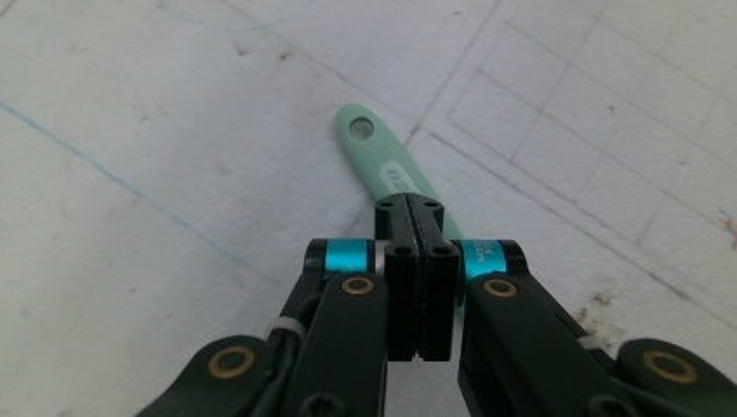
Operator: Could you estimate how far pixel [263, 264] is from the camera?
Robot: Pixel [263, 264] lies at roughly 10.8 centimetres from the camera.
Operator: Estimate depth: pixel [164, 54].
Robot: Looking through the camera, pixel [164, 54] is about 11.5 centimetres away.
Operator: What's the camera's distance to pixel [459, 112]?
Robot: Pixel [459, 112] is at a depth of 11.7 centimetres.
Operator: Please report the distance between the lens and pixel [268, 315].
Robot: The range from the camera to pixel [268, 315] is 10.7 centimetres.
Operator: From the camera, how far is pixel [150, 21]?
Robot: The image puts pixel [150, 21] at a depth of 11.6 centimetres.
Operator: How far is pixel [367, 162] from where the picture was taken?
Robot: Relative to the camera, pixel [367, 162] sits at a depth of 11.1 centimetres.
Operator: What depth would a depth sensor at the camera report for pixel [101, 185]?
Robot: The camera sees pixel [101, 185] at a depth of 10.9 centimetres.
